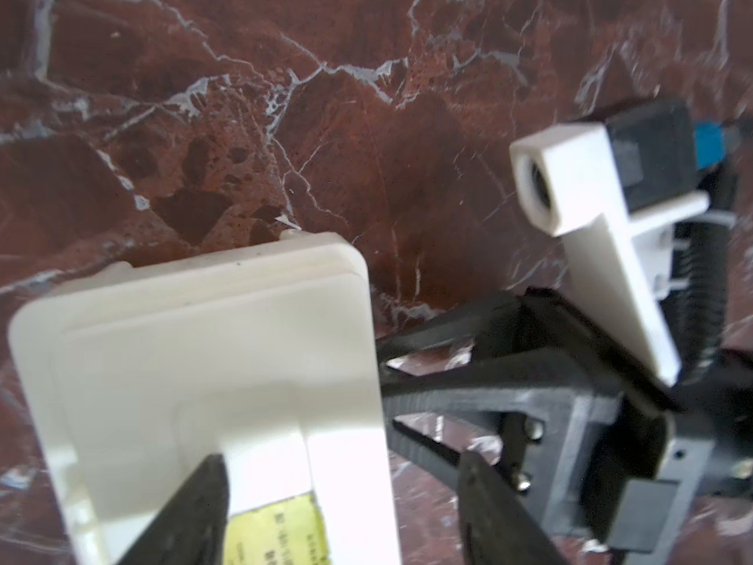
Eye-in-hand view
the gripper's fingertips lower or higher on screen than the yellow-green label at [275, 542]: higher
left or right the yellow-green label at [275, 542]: left
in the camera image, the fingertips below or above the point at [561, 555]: above
